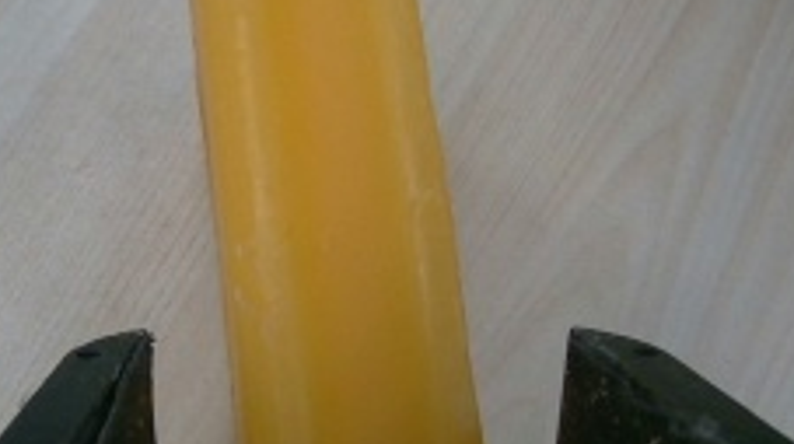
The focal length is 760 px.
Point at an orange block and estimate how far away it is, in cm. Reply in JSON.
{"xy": [348, 291], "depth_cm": 10.1}
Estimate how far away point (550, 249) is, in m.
0.17
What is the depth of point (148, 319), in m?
0.16
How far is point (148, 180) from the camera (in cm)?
16.6
